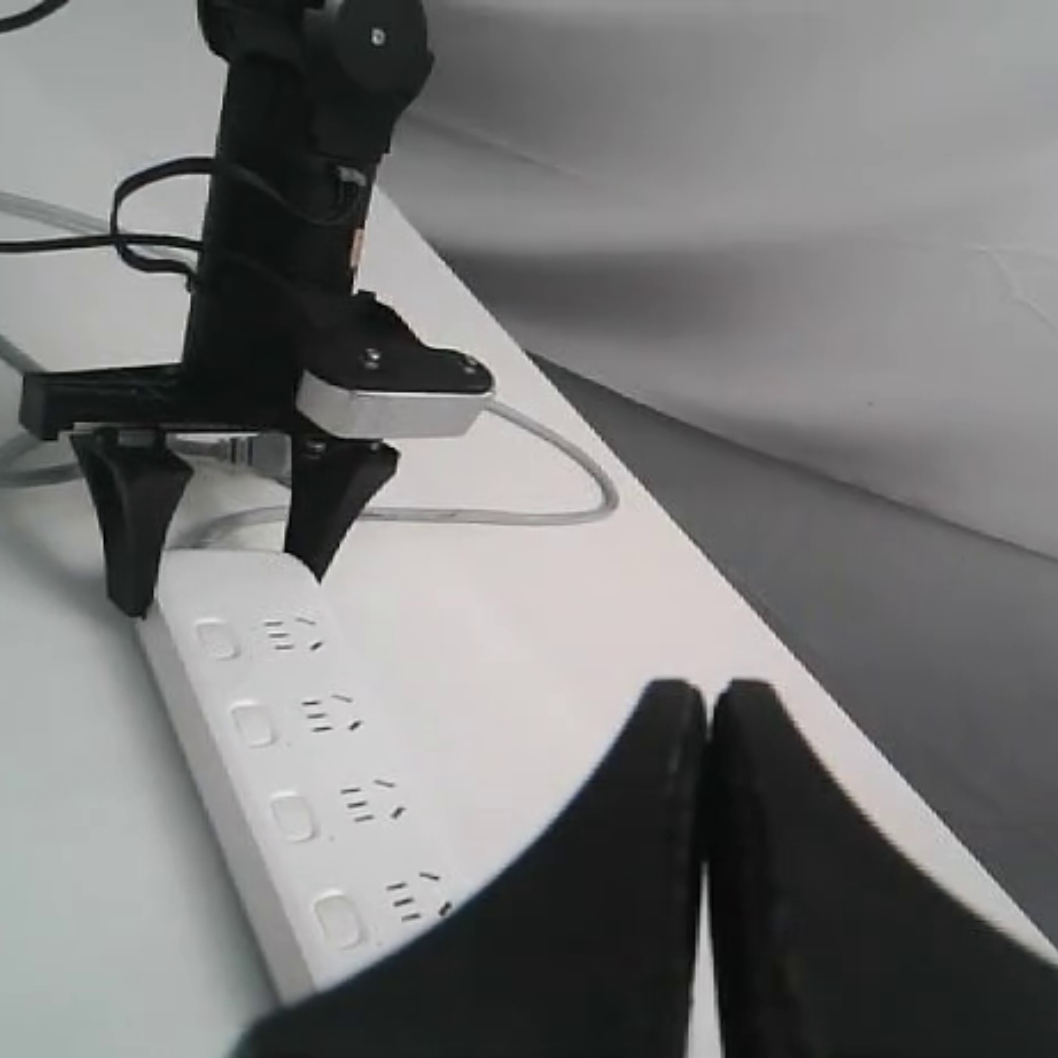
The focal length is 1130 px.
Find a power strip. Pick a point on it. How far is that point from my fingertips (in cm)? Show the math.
Where the fingertips would meet: at (708, 822), depth ≈ 12.0 cm
Power strip: at (306, 779), depth ≈ 41.6 cm
Ahead = object depth − fingertip depth = 41.6 − 12.0 = 29.6 cm
Right of the fingertips ≈ -14.3 cm
Down from the fingertips ≈ 6.7 cm
Total distance = √(ahead² + right² + down²) = √(29.6² + (-14.3)² + 6.7²) = 33.5 cm
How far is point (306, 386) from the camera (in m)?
0.399
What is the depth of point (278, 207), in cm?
40.8
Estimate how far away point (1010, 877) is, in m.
1.001
